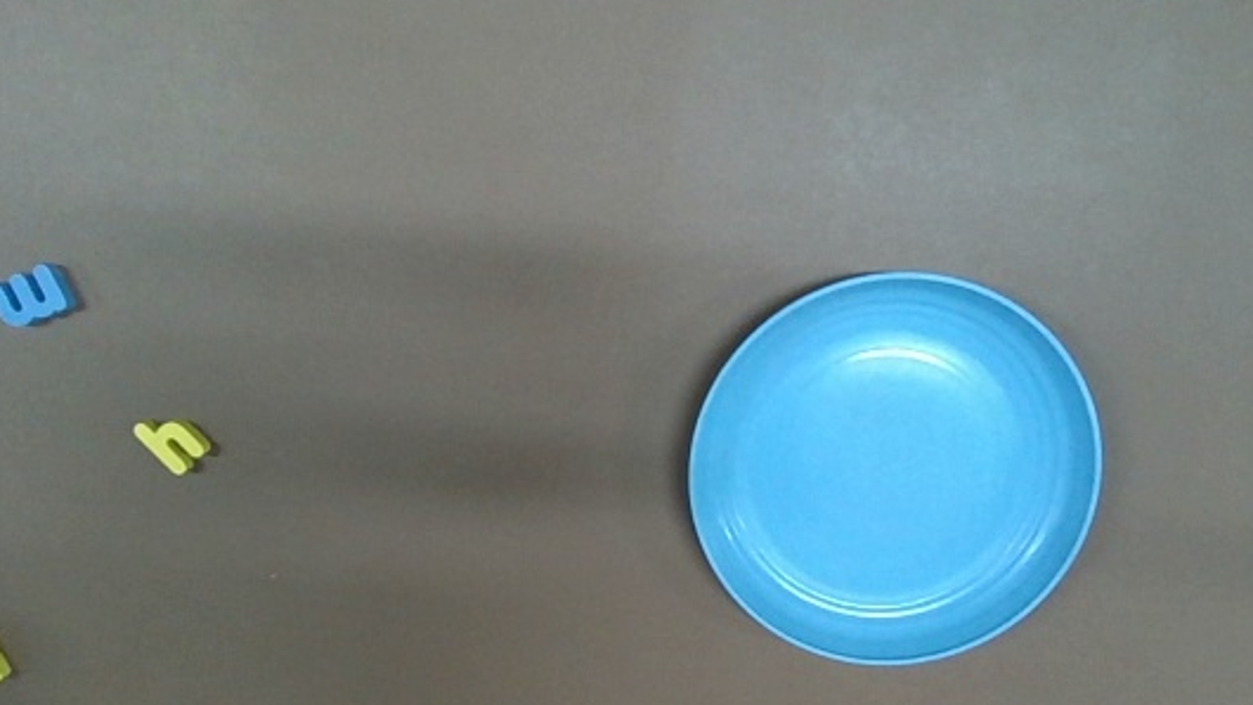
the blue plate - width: 8 in
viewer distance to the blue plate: 18 in
